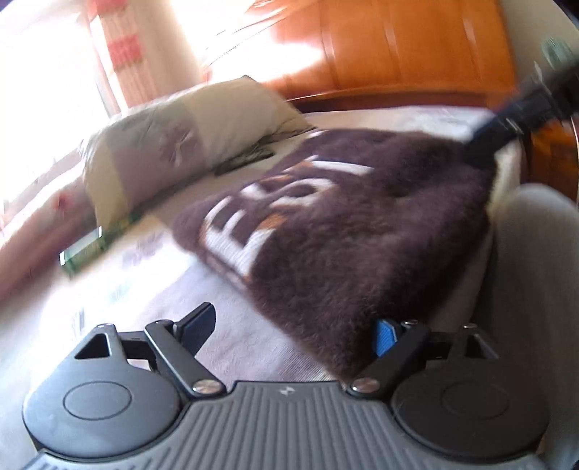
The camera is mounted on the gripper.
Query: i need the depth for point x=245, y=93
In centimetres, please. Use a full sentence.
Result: The distance from the camera to point x=245, y=93 is 67.4 cm.
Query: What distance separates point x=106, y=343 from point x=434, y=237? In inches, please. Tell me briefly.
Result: Straight-line distance, point x=106, y=343 to point x=434, y=237: 7.1 in.
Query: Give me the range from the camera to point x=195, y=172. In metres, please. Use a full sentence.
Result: The distance from the camera to point x=195, y=172 is 0.662 m.
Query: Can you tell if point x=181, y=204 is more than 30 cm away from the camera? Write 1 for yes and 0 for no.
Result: 1
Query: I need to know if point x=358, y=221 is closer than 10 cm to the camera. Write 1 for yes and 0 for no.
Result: 0
